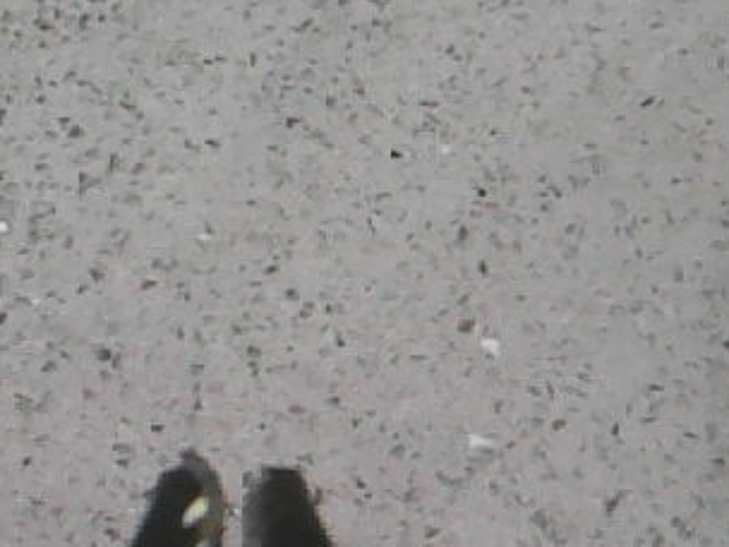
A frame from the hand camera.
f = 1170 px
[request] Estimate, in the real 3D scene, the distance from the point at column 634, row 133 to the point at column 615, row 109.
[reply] Around 0.7cm.
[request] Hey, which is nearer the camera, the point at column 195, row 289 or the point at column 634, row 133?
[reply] Looks like the point at column 195, row 289.
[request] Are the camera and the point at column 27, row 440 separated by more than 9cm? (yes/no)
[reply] Yes.
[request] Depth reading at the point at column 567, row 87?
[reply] About 26.9cm.
